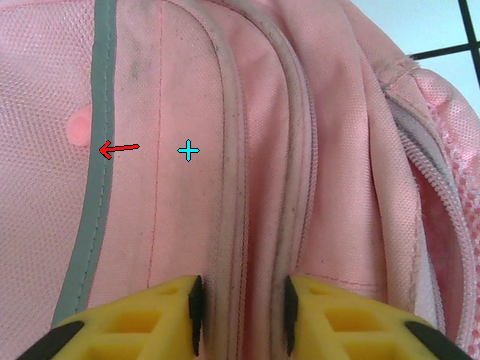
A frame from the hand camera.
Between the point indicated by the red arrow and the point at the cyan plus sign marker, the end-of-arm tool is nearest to the point at the cyan plus sign marker.
